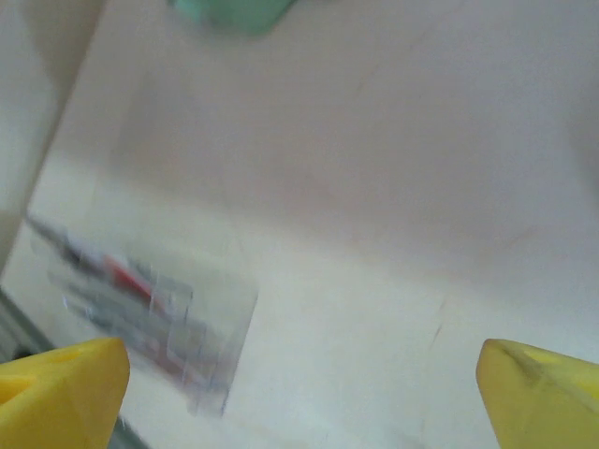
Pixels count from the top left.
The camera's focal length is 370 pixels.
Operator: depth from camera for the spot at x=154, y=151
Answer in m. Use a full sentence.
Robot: The z-distance from the camera to the spot at x=154, y=151 is 0.437 m.
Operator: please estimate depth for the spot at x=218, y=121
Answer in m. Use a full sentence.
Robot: The camera is separated from the spot at x=218, y=121 by 0.384 m.
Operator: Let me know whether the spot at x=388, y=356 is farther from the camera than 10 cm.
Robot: Yep.
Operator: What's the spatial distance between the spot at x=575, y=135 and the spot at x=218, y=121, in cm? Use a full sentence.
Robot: Measured in 3D, the distance from the spot at x=575, y=135 to the spot at x=218, y=121 is 30.4 cm.
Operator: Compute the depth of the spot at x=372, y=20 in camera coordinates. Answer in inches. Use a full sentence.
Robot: The distance from the camera to the spot at x=372, y=20 is 12.0 in.
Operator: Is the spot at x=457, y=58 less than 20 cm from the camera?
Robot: Nope.
